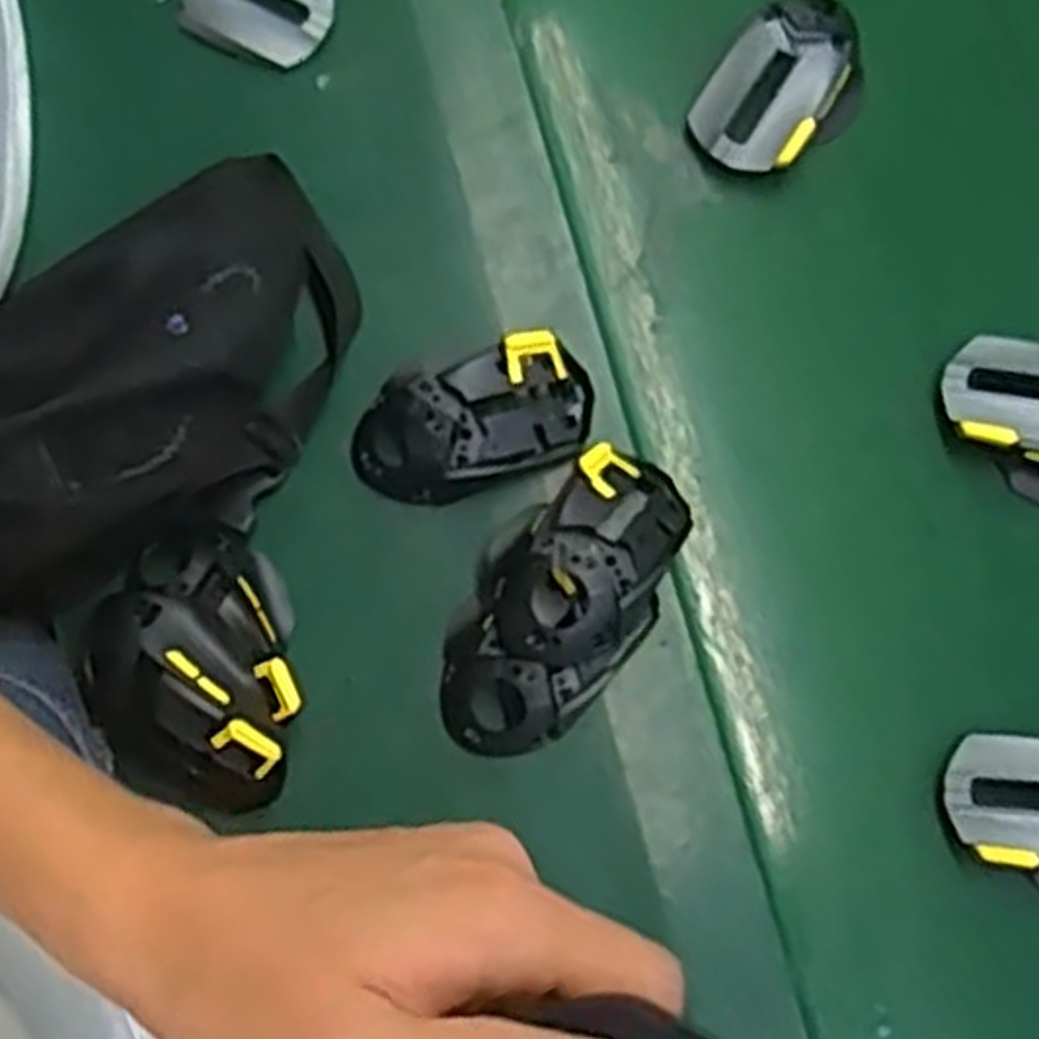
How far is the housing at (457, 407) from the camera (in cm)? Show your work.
Edge pixels: (352, 468), (592, 382)
Actual size ≈ 12.6 cm
Size in pixels = √((592 − 352)² + (468 − 382)²) = 255 px
Focal length ≈ 1300 px
Depth = focal length × actual size / size in pixels = 1300 × 12.6 / 255 = 64.2 cm
